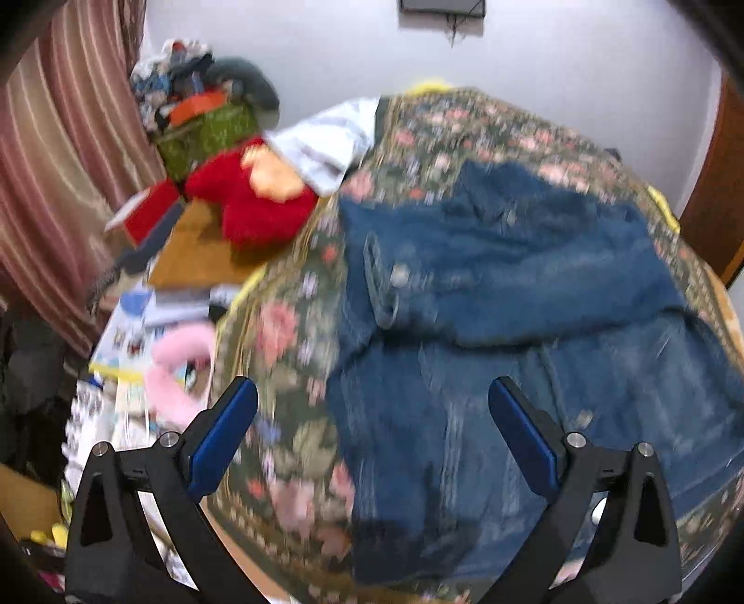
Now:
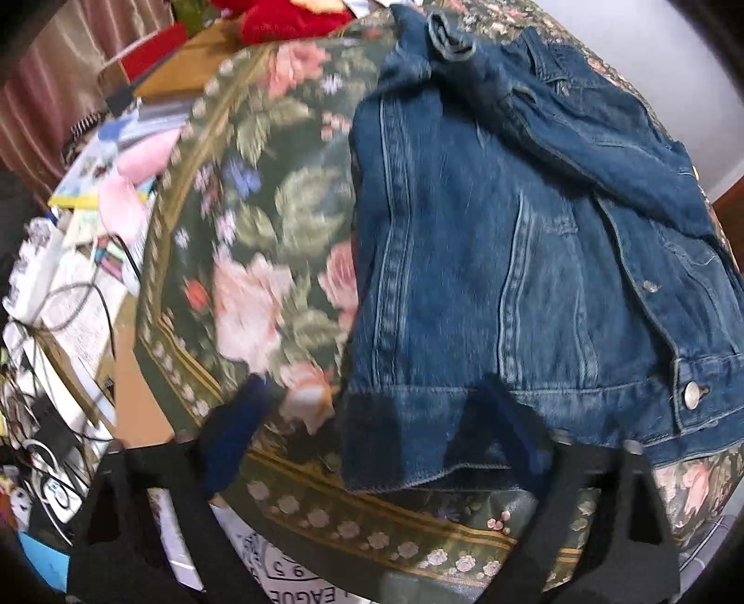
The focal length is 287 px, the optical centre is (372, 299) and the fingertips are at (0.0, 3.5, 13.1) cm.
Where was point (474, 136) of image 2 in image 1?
[415, 362]
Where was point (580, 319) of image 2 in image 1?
[510, 473]
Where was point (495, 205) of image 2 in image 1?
[429, 425]
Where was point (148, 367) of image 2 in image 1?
[225, 521]
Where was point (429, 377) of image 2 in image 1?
[395, 534]
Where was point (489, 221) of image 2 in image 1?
[425, 436]
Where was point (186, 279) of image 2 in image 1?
[247, 480]
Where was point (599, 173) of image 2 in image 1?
[535, 332]
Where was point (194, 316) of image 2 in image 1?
[257, 500]
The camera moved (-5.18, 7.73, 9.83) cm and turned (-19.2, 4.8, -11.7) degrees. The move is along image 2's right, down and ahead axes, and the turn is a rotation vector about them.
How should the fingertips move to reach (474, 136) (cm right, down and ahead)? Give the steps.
In image 1: (415, 362)
Lens distortion: too large to triangulate
Depth ~ 15.2 cm
Right of the camera ~ 6.5 cm
Down from the camera ~ -10.4 cm
From the fingertips = (right, down, depth) - fingertips = (6.5, -10.4, 15.2) - (0.0, 3.5, 13.1) = (6.5, -13.9, 2.1) cm
Between the fingers? no
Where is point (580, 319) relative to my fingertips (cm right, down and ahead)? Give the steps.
In image 1: (510, 473)
Lens distortion: too large to triangulate
Depth ~ 13.9 cm
Right of the camera ~ 12.6 cm
Down from the camera ~ 1.2 cm
From the fingertips = (right, down, depth) - fingertips = (12.6, 1.2, 13.9) - (0.0, 3.5, 13.1) = (12.6, -2.3, 0.8) cm
Between the fingers? no
